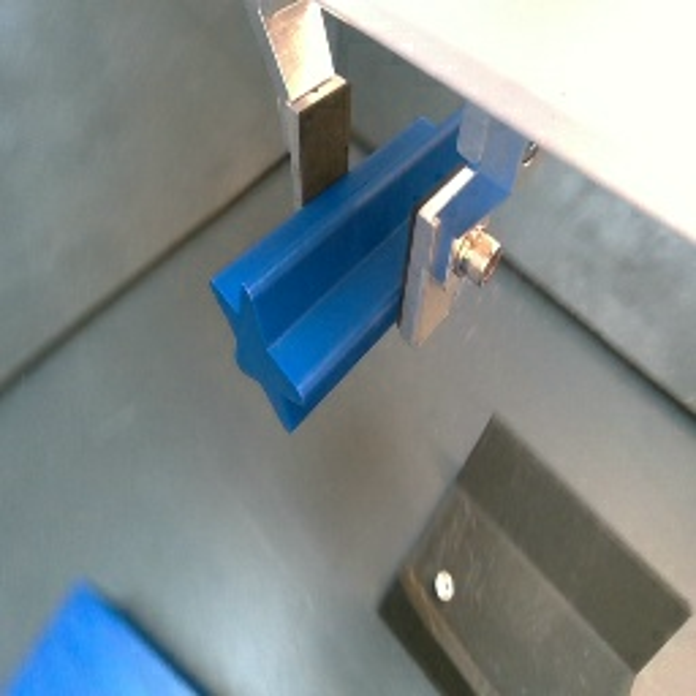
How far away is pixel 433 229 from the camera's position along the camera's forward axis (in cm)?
10.8

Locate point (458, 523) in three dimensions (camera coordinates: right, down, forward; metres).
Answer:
(0.072, 0.078, 0.257)

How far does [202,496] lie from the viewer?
264 mm

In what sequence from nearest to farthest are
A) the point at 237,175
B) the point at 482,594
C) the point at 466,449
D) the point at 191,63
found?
the point at 482,594 → the point at 466,449 → the point at 191,63 → the point at 237,175

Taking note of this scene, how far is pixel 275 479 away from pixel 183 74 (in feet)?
0.802

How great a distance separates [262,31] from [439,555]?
21.9 cm

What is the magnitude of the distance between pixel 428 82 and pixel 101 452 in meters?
0.337

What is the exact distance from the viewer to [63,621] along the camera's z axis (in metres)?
0.188

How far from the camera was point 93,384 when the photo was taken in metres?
0.292

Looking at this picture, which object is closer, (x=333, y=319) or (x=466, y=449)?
(x=333, y=319)

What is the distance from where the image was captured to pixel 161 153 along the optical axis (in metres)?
0.326

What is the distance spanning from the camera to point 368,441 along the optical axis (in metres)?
0.284

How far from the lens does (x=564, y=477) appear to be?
280 mm

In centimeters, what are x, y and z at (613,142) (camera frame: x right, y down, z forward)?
(3.9, -2.2, 6.0)

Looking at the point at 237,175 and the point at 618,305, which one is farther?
the point at 237,175

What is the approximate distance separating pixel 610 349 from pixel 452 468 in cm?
15.2

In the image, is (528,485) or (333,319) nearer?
(333,319)

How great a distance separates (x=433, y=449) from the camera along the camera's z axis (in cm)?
28.4

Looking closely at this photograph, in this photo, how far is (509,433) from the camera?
0.250 metres

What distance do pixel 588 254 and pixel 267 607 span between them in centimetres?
29.3

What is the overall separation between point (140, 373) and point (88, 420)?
0.039 meters

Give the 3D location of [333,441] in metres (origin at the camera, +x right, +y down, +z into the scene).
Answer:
(-0.004, 0.045, 0.283)

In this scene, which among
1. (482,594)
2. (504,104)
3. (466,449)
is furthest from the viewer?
(466,449)
